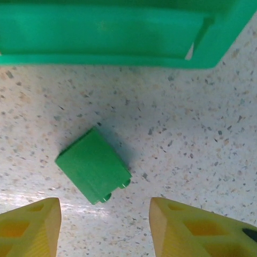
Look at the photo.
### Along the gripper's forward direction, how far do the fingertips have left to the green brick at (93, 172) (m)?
0.037

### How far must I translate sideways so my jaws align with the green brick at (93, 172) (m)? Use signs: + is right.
-0.007

